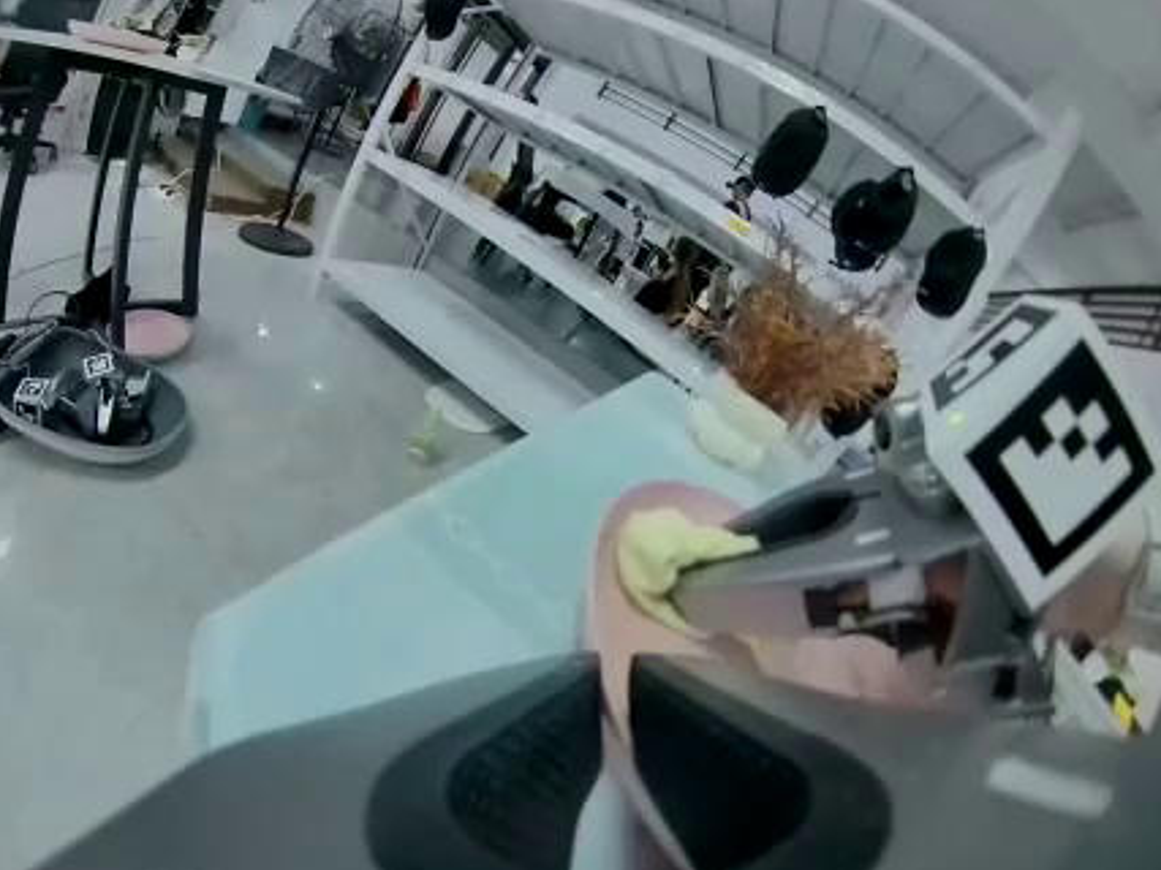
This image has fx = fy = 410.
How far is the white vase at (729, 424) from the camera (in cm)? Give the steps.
True size ~ 9.4 cm
Opposite edges: (697, 400), (765, 451)
Size in pixels = sqrt((765 - 697)**2 + (451 - 400)**2) = 85 px
Distance from the camera = focal length * true size / size in pixels = 410 * 9.4 / 85 = 45.3 cm
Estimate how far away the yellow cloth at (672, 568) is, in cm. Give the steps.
True size ~ 4.7 cm
Opposite edges: (650, 615), (696, 522)
Size in pixels = sqrt((696 - 650)**2 + (615 - 522)**2) = 104 px
Distance from the camera = focal length * true size / size in pixels = 410 * 4.7 / 104 = 18.5 cm
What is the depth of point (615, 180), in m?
1.417
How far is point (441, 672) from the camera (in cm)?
11.6
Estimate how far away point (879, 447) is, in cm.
16.0
